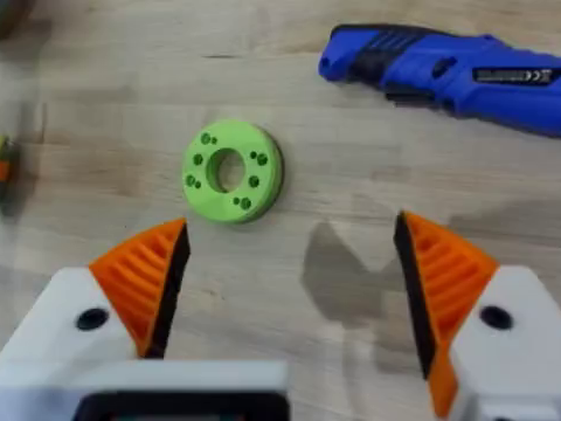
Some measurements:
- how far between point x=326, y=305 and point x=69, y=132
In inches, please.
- Around 12.8 in
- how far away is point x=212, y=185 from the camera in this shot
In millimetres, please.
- Around 363 mm
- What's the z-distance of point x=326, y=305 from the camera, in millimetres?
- Around 338 mm
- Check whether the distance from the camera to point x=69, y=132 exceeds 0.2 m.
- Yes
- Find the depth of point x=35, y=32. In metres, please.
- Around 0.481 m
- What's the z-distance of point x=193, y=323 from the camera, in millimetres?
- Around 382 mm
